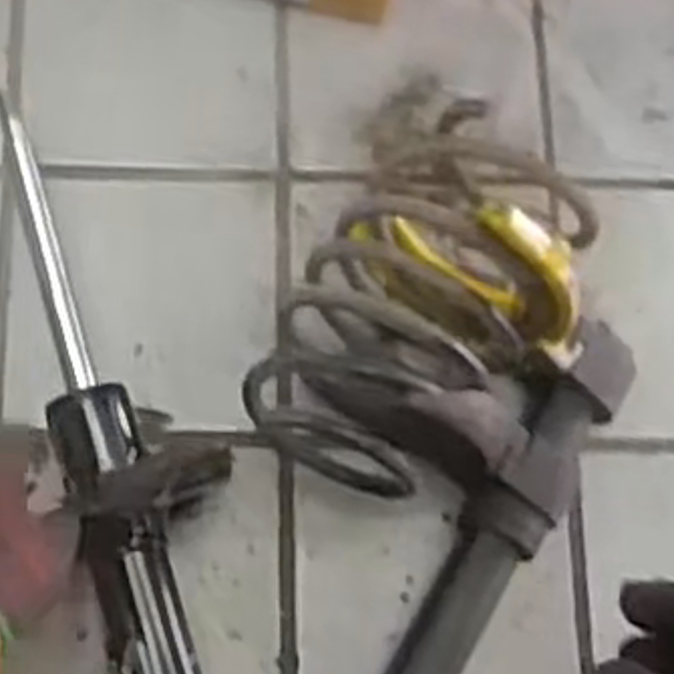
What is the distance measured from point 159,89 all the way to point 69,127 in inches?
3.22

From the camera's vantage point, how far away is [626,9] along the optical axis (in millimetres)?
1165

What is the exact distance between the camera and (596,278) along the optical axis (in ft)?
3.576

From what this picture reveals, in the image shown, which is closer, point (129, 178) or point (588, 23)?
point (129, 178)

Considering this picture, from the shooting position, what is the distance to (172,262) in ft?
3.296

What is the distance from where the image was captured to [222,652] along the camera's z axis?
0.938m

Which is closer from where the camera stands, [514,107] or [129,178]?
[129,178]

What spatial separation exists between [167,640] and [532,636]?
26.6 centimetres

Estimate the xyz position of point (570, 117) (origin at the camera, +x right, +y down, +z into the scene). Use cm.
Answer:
(18.8, -17.7, 113.2)

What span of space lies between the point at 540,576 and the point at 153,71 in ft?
1.636

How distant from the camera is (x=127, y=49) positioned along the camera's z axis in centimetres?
110.8

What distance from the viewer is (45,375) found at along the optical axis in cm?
99.8

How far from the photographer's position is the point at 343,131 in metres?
1.074

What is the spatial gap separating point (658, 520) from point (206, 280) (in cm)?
39.0

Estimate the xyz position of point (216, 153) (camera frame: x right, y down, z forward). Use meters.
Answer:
(-0.096, -0.145, 1.090)

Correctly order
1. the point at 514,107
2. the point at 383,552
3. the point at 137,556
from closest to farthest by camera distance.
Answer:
1. the point at 137,556
2. the point at 383,552
3. the point at 514,107

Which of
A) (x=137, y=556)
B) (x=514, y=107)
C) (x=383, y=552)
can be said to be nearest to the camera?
(x=137, y=556)

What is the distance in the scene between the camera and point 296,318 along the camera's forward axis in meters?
0.973

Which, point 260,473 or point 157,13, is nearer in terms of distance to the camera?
point 260,473

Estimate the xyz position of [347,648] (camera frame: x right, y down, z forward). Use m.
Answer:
(0.007, 0.218, 0.959)

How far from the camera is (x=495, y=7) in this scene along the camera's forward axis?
46.06 inches

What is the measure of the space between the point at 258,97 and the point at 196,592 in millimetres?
405

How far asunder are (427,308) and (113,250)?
0.239 meters
